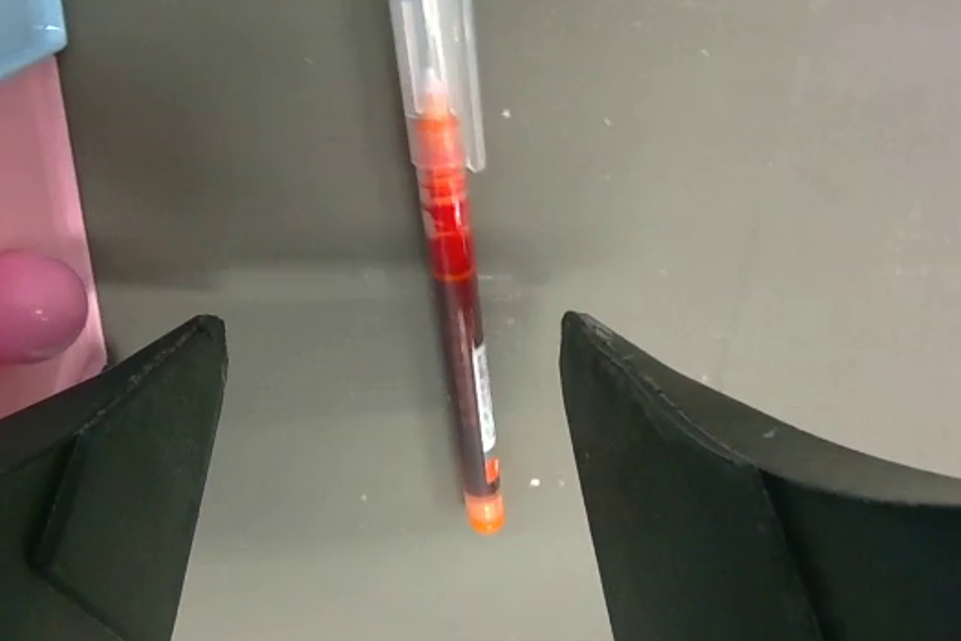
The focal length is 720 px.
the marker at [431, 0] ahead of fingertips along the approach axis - 0.037 m
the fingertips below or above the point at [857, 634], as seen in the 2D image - above
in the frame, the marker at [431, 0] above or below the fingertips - above
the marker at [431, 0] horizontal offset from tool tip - 0.007 m right
